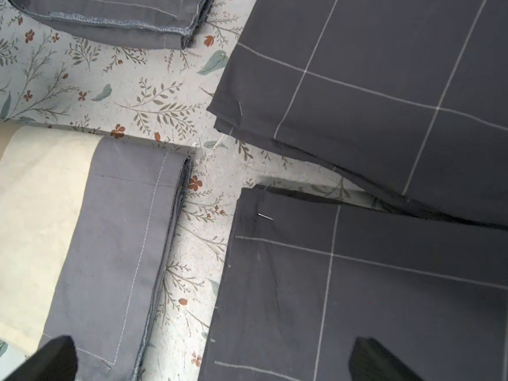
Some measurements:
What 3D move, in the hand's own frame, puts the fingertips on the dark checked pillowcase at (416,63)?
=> Right by 14.6 centimetres; up by 6.7 centimetres; forward by 17.0 centimetres
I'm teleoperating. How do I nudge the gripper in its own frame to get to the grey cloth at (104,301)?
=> Left by 10.2 centimetres; down by 11.7 centimetres; forward by 13.0 centimetres
